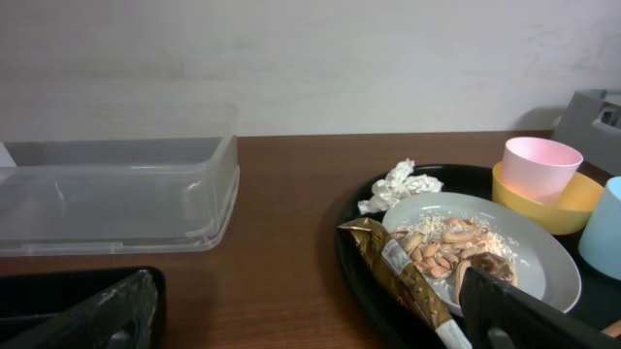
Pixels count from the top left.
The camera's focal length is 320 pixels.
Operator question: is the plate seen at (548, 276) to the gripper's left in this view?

no

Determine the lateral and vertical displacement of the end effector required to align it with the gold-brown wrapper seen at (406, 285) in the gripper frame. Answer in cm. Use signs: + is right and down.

[8.3, 13.5]

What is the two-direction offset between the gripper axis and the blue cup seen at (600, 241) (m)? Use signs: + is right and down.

[0.288, 0.124]

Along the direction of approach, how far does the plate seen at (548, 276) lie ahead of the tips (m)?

0.166

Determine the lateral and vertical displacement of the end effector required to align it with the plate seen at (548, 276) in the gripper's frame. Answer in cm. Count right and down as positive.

[23.9, 15.7]

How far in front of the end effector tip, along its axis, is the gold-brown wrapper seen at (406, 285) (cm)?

13.4

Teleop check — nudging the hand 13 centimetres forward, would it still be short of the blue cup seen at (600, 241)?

yes

